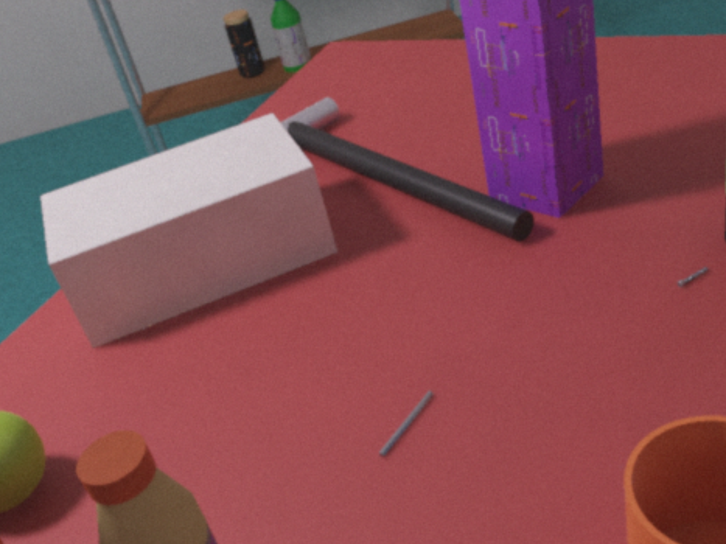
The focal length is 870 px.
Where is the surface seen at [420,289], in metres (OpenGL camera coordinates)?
(0.043, -0.014, -0.657)

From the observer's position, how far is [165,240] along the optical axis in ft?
2.167

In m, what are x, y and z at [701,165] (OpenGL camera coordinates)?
(0.278, 0.087, -0.711)

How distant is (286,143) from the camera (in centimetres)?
71.3

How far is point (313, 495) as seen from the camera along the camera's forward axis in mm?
519

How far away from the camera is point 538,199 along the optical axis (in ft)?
2.285

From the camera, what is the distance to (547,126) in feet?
2.123

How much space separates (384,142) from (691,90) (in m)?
0.294

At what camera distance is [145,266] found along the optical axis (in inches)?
26.21

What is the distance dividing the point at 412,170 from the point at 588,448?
327 millimetres

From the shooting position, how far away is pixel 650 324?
574 mm

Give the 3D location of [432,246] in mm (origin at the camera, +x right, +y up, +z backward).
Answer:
(56, 21, -700)

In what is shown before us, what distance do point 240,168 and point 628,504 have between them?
16.74 inches

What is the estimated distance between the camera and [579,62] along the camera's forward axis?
0.650 metres

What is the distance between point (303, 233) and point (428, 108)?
27.1 centimetres

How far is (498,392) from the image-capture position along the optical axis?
0.554 m
